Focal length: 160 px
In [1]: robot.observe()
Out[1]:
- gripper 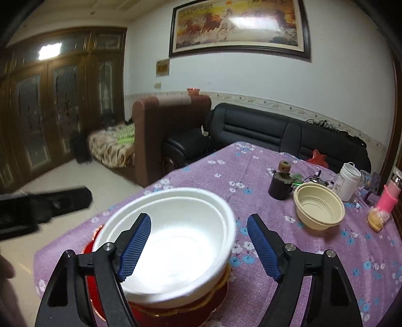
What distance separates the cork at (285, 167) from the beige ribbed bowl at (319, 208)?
Somewhere around 147 millimetres.

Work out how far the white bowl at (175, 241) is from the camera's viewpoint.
I'd estimate 176 millimetres.

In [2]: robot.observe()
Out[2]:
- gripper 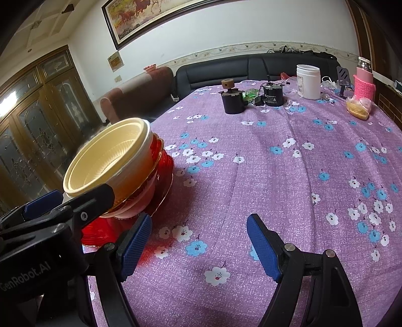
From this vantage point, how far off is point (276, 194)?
Around 186 millimetres.

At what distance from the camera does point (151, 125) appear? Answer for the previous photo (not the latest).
It's 1224 millimetres away.

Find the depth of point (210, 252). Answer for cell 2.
That's 157 millimetres.

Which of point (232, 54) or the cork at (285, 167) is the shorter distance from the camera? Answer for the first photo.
The cork at (285, 167) is closest.

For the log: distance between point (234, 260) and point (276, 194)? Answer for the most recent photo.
Estimated: 102 millimetres.

